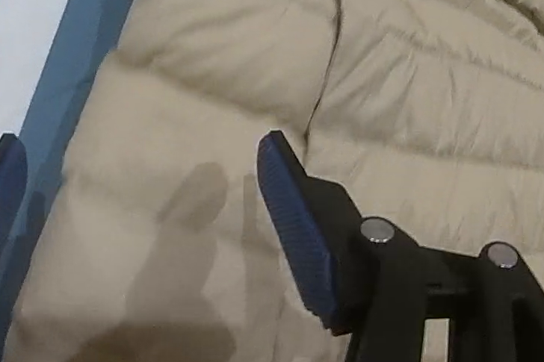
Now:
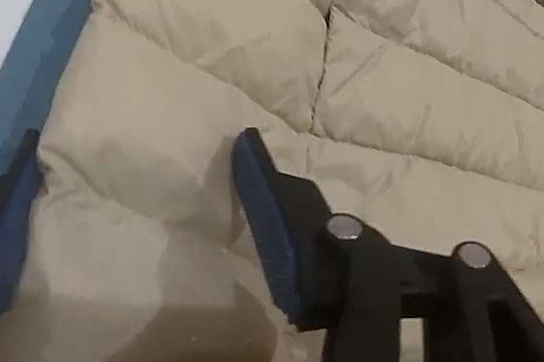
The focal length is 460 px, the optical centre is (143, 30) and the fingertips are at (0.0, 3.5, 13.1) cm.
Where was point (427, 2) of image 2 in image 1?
[415, 96]
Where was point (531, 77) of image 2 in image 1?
[530, 140]
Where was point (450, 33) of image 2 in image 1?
[439, 122]
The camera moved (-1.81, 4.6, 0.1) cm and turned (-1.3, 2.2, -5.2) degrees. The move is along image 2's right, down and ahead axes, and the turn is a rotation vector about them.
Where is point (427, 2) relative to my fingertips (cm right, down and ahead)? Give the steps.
Match in image 1: (415, 96)
Lens distortion: too large to triangulate
Depth by eye ~ 17.2 cm
Right of the camera ~ 12.3 cm
Down from the camera ~ -1.2 cm
Offset = (right, down, depth) - fingertips = (12.3, -1.2, 17.2) - (0.0, 3.5, 13.1) = (12.3, -4.7, 4.1) cm
Between the fingers? no
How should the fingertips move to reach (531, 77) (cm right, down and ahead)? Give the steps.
Match in image 1: (530, 140)
Lens distortion: too large to triangulate
Depth by eye ~ 17.9 cm
Right of the camera ~ 20.7 cm
Down from the camera ~ 2.5 cm
Offset = (right, down, depth) - fingertips = (20.7, 2.5, 17.9) - (0.0, 3.5, 13.1) = (20.7, -1.0, 4.8) cm
Between the fingers? no
